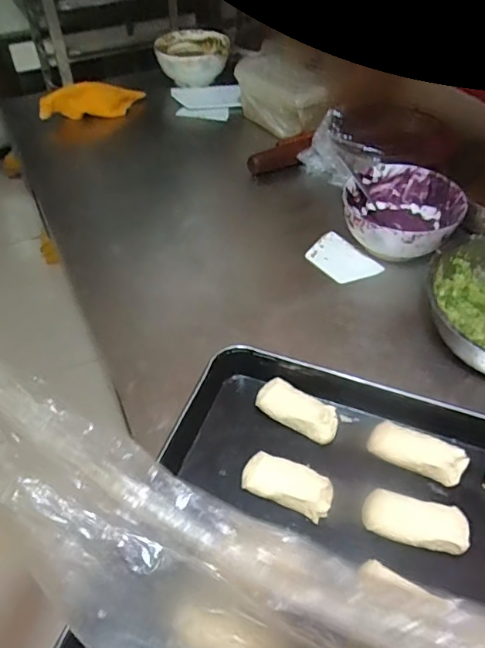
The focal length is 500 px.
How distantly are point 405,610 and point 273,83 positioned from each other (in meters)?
0.99

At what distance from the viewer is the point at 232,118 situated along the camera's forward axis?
1153mm

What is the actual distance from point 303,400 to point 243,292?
0.727 ft

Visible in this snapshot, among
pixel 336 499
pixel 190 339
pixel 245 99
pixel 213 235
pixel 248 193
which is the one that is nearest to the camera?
pixel 336 499

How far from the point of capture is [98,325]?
726 millimetres

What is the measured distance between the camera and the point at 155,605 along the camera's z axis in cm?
36.2

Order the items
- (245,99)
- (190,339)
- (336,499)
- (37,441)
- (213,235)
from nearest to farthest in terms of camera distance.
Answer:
(37,441), (336,499), (190,339), (213,235), (245,99)

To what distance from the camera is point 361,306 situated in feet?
2.38

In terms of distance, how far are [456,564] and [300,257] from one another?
1.572 feet

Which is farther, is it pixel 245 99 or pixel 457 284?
pixel 245 99

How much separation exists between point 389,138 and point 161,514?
84.9 centimetres

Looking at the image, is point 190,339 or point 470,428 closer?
point 470,428

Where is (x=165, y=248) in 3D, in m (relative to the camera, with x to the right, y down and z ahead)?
(-0.124, -0.122, 0.813)

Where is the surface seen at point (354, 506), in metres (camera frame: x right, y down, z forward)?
(0.118, 0.192, 0.527)

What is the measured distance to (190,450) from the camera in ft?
1.86

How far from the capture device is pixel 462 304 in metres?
0.71

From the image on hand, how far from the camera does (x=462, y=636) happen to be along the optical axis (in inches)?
11.96

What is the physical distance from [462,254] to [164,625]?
609mm

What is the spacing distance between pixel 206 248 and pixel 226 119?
49.8 centimetres

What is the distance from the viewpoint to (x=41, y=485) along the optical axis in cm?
33.9

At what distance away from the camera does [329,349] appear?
681 mm

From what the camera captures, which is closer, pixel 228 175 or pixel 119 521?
pixel 119 521

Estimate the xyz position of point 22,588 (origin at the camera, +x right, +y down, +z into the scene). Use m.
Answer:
(-0.535, 0.644, 1.222)
